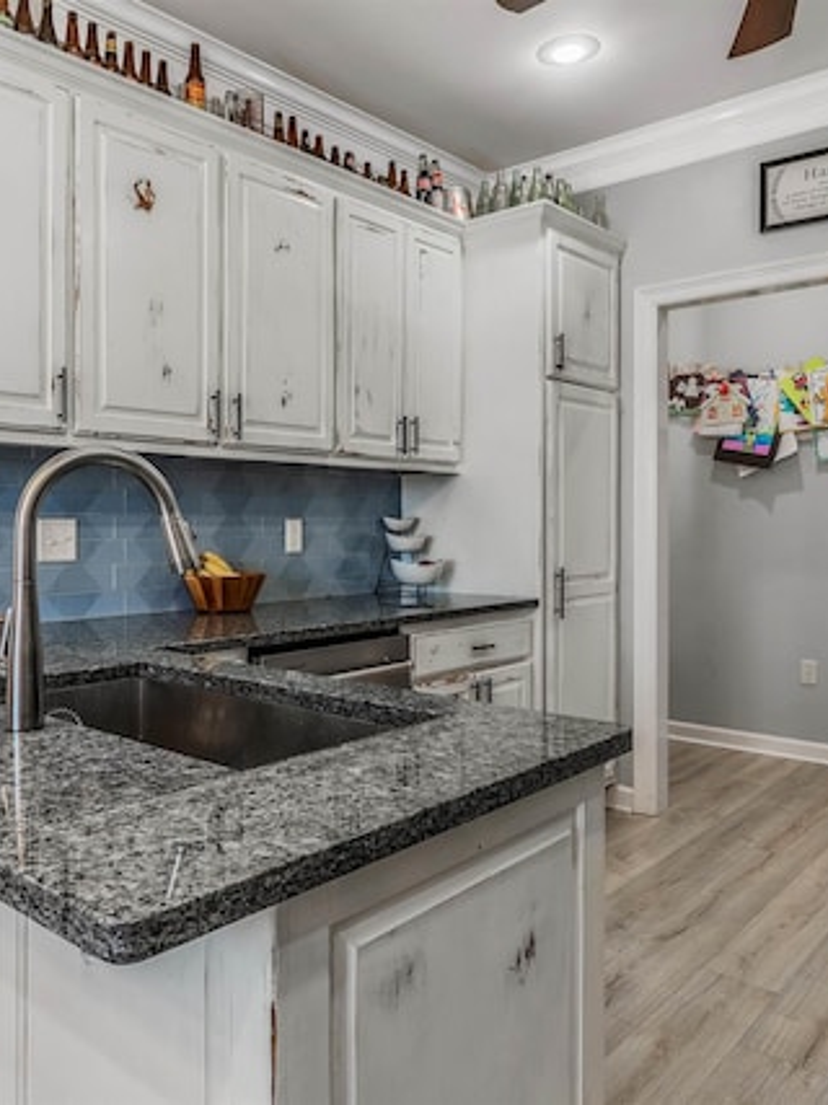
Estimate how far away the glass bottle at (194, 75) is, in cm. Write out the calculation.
Edge pixels: (195, 42), (195, 106)
True span ≈ 18.6 cm
Span in the image = 106 - 42 = 64 px
Focal length ≈ 890 px
Distance = focal length × true span / span in the image = 890 × 18.6 / 64 = 258.7 cm
